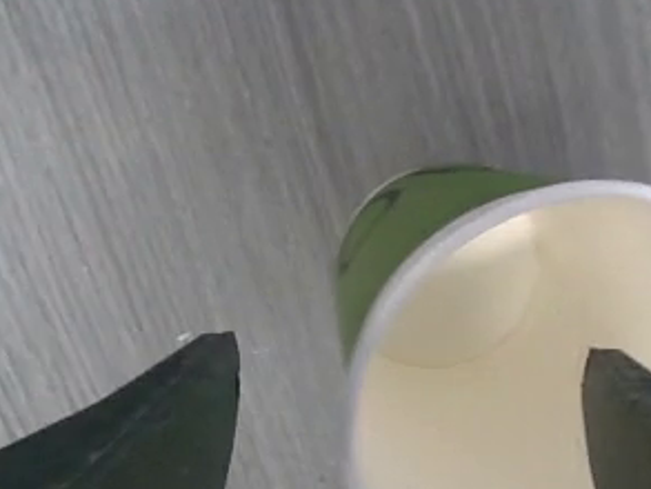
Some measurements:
In this image, the depth of point (43, 41) is roughly 231 millimetres.
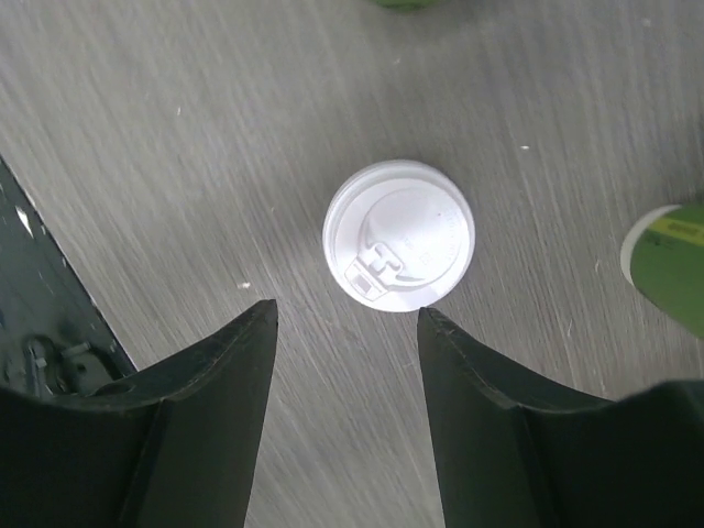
In this image, the depth of point (381, 149) is roughly 256 millimetres.
